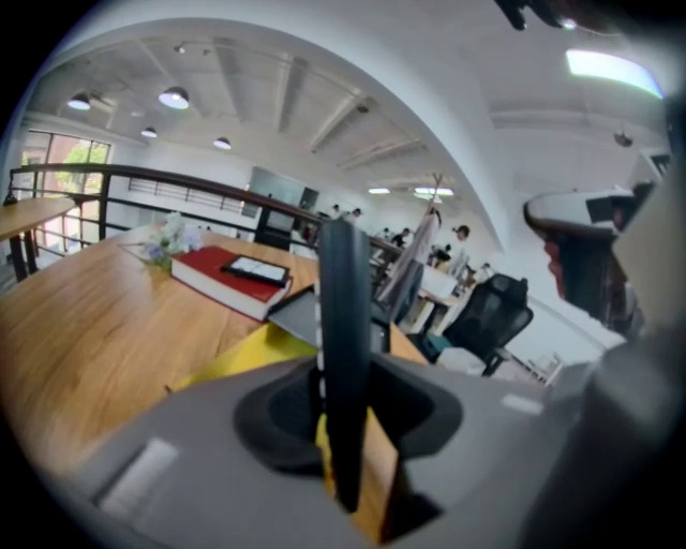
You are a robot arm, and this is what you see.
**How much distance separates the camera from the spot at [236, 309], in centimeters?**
28.9 cm

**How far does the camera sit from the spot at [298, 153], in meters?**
5.086 m

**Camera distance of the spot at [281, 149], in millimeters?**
4747 mm

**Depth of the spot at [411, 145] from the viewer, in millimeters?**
2903 mm

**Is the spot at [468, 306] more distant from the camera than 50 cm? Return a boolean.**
true

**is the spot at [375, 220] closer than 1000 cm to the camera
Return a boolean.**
true

